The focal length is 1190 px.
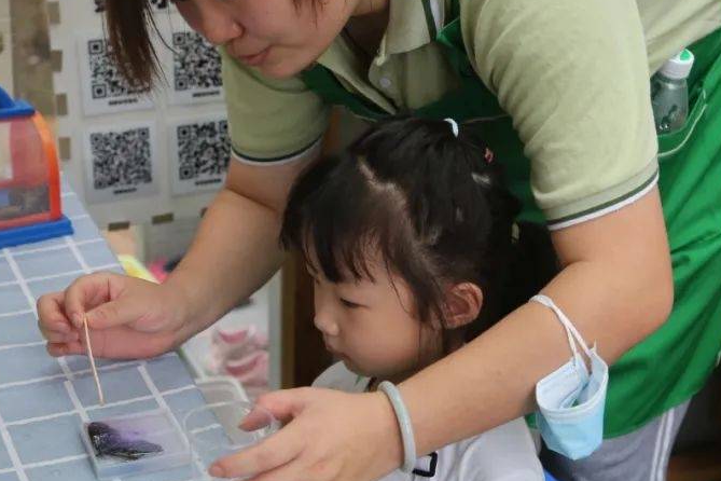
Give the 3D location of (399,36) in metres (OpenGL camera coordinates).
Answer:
(0.04, 0.18, -1.08)

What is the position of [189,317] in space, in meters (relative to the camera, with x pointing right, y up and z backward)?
(-0.18, -0.08, -1.28)

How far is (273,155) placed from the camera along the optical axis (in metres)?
1.32

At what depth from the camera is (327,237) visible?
113 centimetres

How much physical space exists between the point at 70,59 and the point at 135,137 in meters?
0.17

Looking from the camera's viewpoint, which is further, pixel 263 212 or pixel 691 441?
pixel 691 441

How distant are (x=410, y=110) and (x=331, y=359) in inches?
43.9

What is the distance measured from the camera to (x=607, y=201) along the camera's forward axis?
0.94 m

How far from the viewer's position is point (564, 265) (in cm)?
101

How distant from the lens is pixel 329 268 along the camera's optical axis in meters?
1.14

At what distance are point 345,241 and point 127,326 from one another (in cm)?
27

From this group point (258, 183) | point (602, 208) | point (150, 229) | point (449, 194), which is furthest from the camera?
point (150, 229)

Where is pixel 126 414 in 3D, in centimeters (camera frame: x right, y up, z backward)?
(-22, -17, -114)

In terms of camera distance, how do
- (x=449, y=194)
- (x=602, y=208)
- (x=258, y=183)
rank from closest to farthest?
1. (x=602, y=208)
2. (x=449, y=194)
3. (x=258, y=183)

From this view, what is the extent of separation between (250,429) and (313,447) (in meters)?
0.10

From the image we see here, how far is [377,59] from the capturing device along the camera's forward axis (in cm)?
111

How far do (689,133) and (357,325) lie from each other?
0.39m

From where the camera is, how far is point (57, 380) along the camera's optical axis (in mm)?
1201

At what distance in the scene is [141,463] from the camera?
1.06 meters

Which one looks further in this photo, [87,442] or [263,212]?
[263,212]

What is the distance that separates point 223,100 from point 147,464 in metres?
1.03

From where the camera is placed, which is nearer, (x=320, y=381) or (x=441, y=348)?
(x=441, y=348)

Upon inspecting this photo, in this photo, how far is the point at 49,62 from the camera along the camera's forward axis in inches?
72.1
